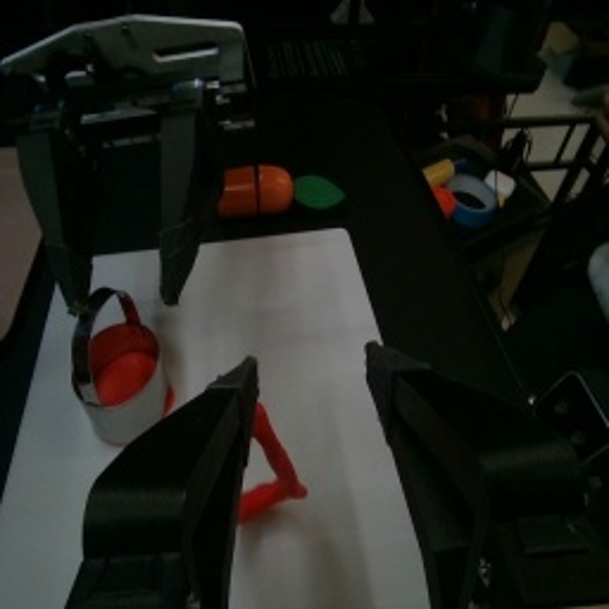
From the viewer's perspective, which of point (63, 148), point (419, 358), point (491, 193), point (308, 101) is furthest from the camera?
point (491, 193)

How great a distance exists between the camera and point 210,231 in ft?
1.213

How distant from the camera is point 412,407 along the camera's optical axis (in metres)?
0.104

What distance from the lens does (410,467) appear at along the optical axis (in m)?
0.115

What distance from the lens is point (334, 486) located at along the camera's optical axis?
0.245 metres

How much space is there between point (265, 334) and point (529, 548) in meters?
0.251

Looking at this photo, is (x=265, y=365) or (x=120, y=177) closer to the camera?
(x=265, y=365)

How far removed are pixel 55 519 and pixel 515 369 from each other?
33.3 centimetres

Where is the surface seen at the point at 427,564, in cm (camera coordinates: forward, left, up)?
(10.3, -3.4, -5.4)

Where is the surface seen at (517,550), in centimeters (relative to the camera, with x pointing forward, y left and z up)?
(6.8, -3.9, -3.4)

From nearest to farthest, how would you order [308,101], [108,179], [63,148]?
[63,148]
[108,179]
[308,101]

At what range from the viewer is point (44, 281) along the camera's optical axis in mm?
328

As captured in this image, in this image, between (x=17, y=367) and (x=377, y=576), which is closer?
(x=377, y=576)

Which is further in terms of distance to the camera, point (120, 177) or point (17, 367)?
point (120, 177)

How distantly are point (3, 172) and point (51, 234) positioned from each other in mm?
308

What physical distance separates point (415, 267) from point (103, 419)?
0.274 meters

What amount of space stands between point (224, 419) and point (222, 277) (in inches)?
9.84

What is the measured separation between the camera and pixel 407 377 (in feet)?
0.362

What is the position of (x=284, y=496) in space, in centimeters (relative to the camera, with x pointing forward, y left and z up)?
(22.2, 1.2, -8.5)

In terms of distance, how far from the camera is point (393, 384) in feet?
0.383

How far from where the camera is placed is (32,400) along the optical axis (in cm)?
26.8

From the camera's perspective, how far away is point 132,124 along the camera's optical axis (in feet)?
0.667

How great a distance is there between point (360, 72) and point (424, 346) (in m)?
0.385
